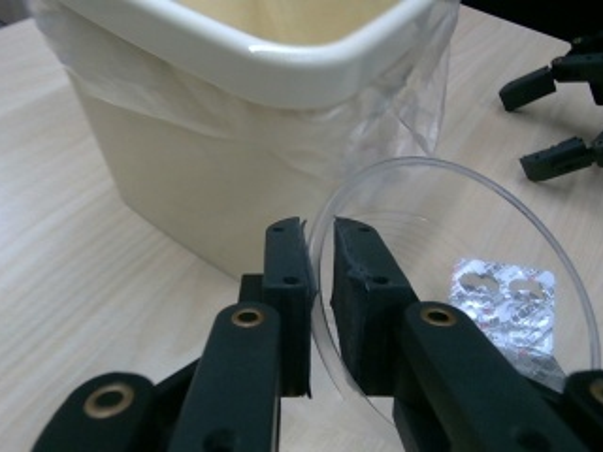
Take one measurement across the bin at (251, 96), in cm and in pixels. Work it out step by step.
Actual span ≈ 17.5 cm
Opposite edges: (97, 138), (436, 138)
Apparent span = 436 - 97 = 339 px
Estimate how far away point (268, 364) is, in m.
0.060
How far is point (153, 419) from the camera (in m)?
0.058
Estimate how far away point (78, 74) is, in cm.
16.4
